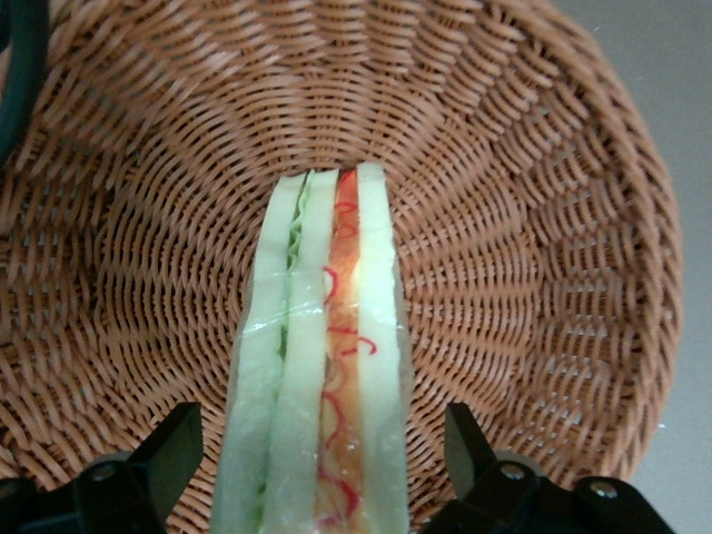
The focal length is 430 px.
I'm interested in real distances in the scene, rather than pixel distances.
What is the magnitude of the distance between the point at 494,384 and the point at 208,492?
15.2 cm

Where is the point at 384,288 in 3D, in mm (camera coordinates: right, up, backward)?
(8, -5, -144)

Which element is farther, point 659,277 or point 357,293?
point 659,277

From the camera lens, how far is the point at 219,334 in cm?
20.7

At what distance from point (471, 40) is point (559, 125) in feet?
0.163

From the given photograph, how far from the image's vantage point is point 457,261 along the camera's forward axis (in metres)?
0.205

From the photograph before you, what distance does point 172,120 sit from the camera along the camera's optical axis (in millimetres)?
198

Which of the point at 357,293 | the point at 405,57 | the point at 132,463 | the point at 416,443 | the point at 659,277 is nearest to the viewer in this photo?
the point at 132,463

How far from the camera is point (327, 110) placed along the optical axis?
0.198 metres

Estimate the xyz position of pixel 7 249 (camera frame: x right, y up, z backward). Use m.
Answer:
(-0.142, 0.009, -0.174)

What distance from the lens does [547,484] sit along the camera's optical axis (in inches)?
4.20

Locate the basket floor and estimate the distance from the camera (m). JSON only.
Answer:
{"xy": [501, 256], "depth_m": 0.206}

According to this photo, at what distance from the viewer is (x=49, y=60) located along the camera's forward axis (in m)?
0.155

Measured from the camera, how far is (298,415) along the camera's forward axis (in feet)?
0.388

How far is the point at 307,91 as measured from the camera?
198mm

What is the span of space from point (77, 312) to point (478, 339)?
190mm

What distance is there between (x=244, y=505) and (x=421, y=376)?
0.384ft
